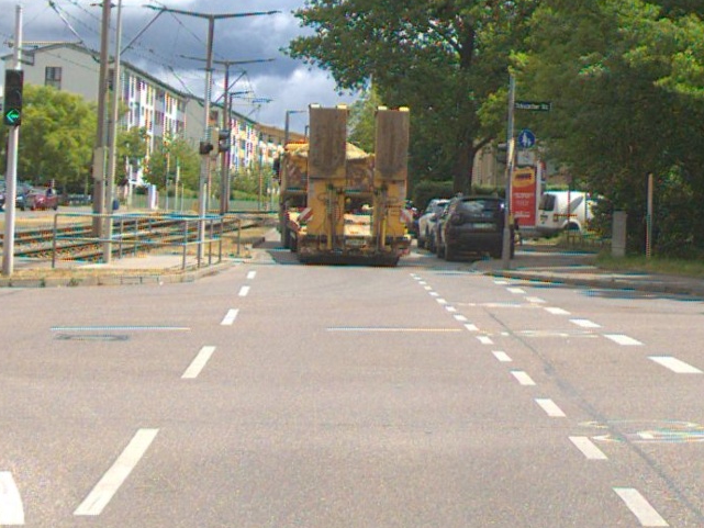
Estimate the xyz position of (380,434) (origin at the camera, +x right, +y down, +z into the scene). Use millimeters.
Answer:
(179, 997, 11056)

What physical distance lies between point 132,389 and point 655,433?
13.7ft

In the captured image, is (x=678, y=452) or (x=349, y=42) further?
(x=349, y=42)

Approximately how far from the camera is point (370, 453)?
10.2 metres

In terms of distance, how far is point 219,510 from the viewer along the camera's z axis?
8.40 m

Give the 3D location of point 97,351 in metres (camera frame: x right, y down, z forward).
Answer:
(-2.34, 0.76, 16.65)

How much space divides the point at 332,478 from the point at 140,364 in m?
6.13

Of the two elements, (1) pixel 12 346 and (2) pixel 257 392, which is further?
(1) pixel 12 346

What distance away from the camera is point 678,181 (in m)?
42.9

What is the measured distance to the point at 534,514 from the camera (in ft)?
27.1

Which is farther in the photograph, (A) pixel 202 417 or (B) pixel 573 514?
(A) pixel 202 417

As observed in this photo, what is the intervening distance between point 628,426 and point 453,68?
2597 inches

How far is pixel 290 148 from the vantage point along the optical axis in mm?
56594

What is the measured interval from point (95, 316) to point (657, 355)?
306 inches

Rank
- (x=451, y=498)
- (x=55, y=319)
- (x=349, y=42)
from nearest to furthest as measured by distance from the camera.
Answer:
(x=451, y=498) < (x=55, y=319) < (x=349, y=42)

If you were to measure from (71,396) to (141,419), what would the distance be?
4.47 ft

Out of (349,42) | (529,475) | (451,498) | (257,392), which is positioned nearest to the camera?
(451,498)

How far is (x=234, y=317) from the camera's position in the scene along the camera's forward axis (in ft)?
70.9

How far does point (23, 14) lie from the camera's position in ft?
89.2

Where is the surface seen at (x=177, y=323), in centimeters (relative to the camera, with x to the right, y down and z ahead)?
(-197, 63, 2037)

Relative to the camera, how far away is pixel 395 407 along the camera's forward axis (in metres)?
12.3

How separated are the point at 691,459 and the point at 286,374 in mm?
5158

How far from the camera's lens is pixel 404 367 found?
1532cm
